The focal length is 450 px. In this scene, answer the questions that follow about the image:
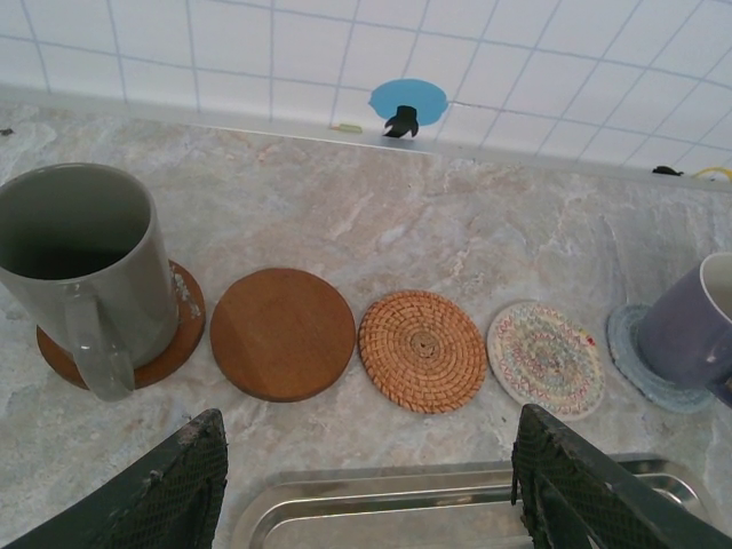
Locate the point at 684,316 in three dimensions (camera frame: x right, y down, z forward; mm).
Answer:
(247, 30, 342)

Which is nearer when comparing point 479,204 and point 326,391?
point 326,391

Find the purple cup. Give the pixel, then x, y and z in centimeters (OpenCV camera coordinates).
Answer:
(689, 327), at (24.8, 3.9, 33.8)

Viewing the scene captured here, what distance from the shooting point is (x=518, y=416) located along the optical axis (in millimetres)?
351

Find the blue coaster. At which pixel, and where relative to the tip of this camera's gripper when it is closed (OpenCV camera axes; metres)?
(641, 368), offset (0.243, 0.048, 0.297)

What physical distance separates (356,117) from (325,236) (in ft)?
0.615

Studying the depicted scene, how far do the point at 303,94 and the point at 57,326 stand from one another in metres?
0.360

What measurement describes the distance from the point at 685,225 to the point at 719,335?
271 millimetres

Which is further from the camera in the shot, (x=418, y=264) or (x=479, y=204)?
(x=479, y=204)

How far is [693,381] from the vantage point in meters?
0.363

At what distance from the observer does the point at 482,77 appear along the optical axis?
0.490 m

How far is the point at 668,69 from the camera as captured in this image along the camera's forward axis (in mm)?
495

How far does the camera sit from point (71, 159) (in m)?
0.404

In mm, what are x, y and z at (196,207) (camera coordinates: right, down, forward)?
(-152, -62, 402)

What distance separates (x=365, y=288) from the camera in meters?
0.389

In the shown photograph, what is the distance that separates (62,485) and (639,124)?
0.678 metres

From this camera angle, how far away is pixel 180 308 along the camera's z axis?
33.1cm

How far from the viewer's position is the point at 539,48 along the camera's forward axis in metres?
0.467

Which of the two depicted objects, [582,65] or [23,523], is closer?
[23,523]
